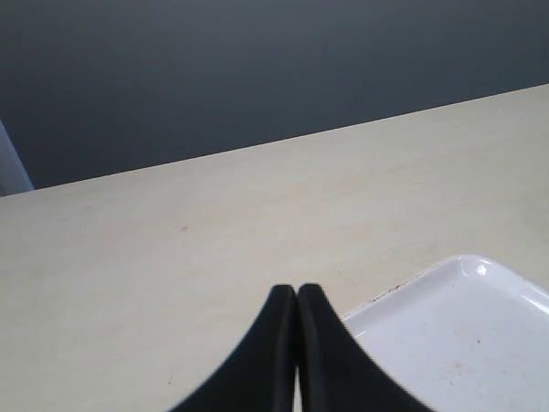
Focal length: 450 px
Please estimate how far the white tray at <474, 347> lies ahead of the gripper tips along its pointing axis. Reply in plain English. Along the tool axis, the white tray at <474, 347> sits beyond the tool tip by 0.171 metres.
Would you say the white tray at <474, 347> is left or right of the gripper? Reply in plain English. Relative to my fingers, the white tray at <474, 347> is on my right.
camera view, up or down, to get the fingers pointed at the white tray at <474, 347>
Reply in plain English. In image space, the end effector points at the white tray at <474, 347> after moving down.
